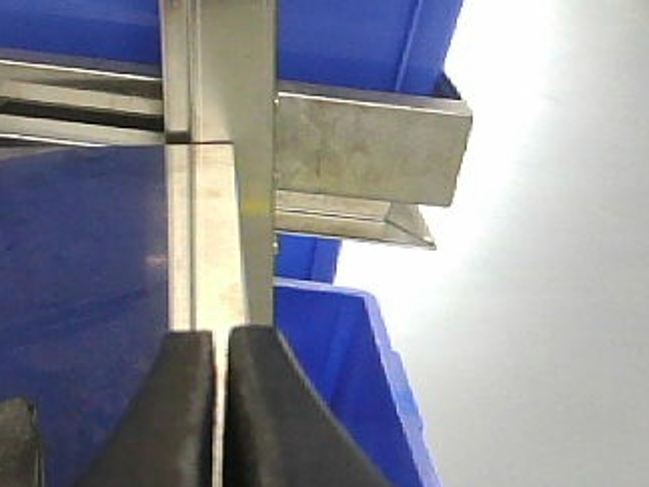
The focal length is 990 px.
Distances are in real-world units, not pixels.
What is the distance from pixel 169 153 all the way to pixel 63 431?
233 millimetres

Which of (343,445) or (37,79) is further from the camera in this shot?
(37,79)

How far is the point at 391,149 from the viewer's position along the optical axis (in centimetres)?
64.1

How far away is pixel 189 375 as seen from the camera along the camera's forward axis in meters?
0.110

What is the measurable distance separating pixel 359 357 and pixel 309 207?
1.792 feet

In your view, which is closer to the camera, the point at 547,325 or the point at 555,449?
the point at 555,449

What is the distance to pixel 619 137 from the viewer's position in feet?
9.117

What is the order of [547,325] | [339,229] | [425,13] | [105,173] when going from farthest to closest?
1. [547,325]
2. [339,229]
3. [425,13]
4. [105,173]

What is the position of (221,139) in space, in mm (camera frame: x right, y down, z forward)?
(-59, -60, 566)

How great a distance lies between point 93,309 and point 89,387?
0.052m

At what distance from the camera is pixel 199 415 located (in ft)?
0.329

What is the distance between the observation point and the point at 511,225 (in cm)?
234.3

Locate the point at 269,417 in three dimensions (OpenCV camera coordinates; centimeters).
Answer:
(-0.5, 1.7, 9.7)

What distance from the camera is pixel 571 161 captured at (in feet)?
8.656

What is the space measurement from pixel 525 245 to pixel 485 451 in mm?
689

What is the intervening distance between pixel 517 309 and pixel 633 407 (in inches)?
12.50

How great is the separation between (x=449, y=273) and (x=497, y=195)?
38.9 centimetres

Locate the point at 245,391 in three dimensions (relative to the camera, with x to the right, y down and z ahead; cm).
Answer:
(-0.8, 1.5, 10.4)

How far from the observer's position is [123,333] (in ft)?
1.318

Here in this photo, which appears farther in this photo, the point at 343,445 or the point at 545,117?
the point at 545,117

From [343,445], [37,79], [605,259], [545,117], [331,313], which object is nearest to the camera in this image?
[343,445]

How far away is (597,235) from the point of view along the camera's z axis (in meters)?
2.324

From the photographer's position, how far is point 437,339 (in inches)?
76.81
